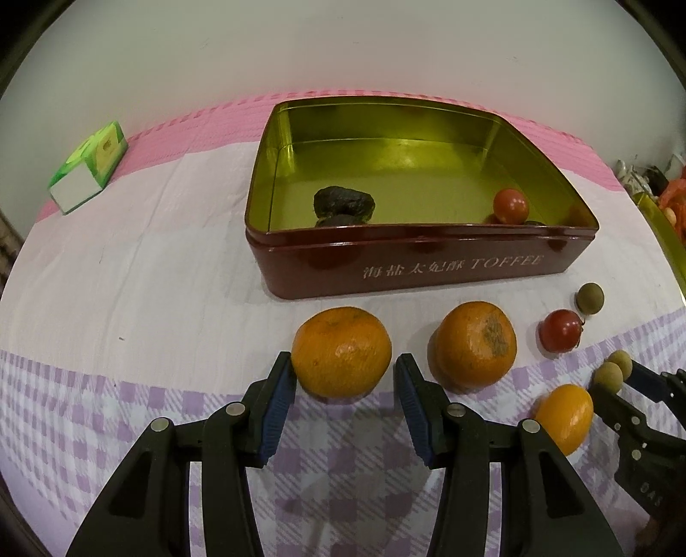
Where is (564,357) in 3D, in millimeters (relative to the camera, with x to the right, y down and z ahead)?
(144, 45, 123)

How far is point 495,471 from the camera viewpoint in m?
0.094

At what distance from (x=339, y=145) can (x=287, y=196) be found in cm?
8.8

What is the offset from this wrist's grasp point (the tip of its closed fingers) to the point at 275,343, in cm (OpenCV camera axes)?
(-3.5, -0.7, 0.0)

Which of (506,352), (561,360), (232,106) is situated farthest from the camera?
(232,106)

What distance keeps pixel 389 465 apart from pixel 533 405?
0.089 meters

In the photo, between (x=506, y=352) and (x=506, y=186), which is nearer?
(x=506, y=352)

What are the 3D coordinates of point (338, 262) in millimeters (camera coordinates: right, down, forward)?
(-3, -12, 120)

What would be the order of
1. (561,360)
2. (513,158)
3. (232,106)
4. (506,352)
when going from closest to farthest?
1. (506,352)
2. (561,360)
3. (513,158)
4. (232,106)

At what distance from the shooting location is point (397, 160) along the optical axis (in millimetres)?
216

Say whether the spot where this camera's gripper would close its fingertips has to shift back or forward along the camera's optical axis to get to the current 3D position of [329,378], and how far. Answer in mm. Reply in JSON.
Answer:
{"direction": "back", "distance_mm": 36}

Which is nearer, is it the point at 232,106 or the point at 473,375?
the point at 473,375

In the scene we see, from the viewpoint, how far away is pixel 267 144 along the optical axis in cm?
15.6

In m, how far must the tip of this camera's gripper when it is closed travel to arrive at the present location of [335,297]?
0.033

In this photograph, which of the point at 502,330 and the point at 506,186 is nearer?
the point at 502,330

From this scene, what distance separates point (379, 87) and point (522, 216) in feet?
1.016

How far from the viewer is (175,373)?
0.118 meters

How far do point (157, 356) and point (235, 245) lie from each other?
0.088 metres

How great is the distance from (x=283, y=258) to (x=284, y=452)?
0.089 m

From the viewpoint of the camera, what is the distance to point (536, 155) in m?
0.170

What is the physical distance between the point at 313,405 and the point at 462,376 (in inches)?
2.73

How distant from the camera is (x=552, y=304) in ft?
0.467

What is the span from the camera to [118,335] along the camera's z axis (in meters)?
0.126

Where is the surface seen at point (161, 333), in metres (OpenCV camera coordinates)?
(-0.109, 0.027, 0.130)

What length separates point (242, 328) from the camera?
13.4cm

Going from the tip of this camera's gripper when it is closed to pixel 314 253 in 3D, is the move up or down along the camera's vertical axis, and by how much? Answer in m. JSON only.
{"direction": "up", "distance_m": 0.050}

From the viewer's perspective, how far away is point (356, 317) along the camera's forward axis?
4.19 inches
